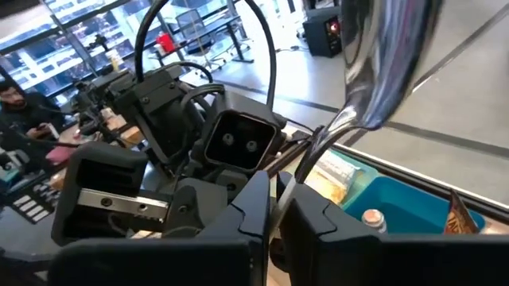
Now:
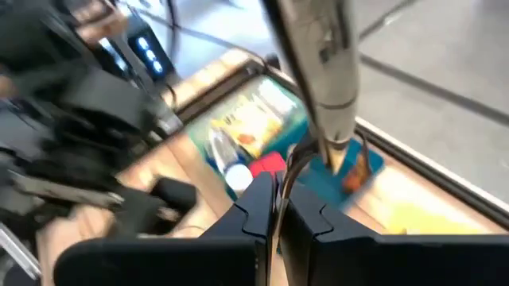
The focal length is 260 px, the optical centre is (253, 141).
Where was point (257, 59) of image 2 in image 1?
[308, 132]
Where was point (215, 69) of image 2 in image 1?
hidden
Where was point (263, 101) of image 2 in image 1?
[323, 168]
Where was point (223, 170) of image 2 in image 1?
hidden
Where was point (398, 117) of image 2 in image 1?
[454, 181]
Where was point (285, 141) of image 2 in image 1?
[355, 205]
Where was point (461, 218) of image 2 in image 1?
out of view
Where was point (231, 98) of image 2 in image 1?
[285, 169]
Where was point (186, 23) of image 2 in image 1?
hidden
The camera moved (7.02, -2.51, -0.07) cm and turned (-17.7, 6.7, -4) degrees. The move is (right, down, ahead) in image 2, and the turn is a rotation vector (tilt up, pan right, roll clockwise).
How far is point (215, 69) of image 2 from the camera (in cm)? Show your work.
Match in image 1: hidden, so can't triangulate
Estimated depth ≈ 85.4 cm
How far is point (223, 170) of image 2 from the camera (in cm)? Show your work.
Match in image 1: hidden, so can't triangulate
Estimated depth ≈ 52.3 cm
